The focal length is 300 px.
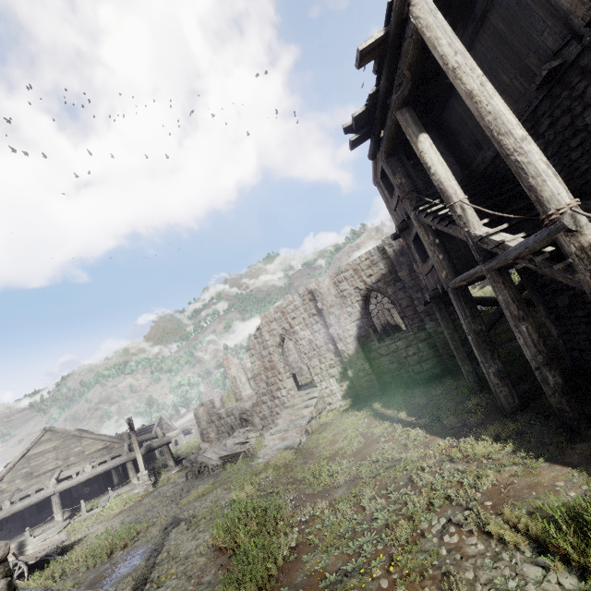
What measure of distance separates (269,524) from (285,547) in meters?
1.54

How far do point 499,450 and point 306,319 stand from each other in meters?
13.2

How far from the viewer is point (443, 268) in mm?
9094

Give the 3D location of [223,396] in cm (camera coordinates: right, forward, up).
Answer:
(-883, 3647, -1248)

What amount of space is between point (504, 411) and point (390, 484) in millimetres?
4154

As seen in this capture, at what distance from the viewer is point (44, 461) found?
68.5 ft

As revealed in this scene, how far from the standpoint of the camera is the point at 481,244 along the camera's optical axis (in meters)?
6.75

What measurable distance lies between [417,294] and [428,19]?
37.1 feet

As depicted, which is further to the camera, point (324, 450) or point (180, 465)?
point (180, 465)

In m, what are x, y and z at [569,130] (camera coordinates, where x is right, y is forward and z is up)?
(5.66, 6.11, 3.41)

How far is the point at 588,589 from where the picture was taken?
3.12 m

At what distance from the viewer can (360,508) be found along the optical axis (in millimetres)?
6594

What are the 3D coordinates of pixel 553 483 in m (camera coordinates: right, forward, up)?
(4.26, 4.88, -3.11)

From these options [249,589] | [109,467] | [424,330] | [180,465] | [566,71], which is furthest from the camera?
[180,465]

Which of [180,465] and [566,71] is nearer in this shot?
[566,71]

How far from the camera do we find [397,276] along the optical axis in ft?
52.1

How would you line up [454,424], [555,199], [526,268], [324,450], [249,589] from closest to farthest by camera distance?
[555,199] → [249,589] → [526,268] → [454,424] → [324,450]

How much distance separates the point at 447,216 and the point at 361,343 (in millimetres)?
10217

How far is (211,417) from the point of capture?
2336cm

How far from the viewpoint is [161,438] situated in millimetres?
22375

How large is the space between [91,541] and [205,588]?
36.6 ft

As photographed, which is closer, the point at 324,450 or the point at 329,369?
the point at 324,450

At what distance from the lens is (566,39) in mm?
5480
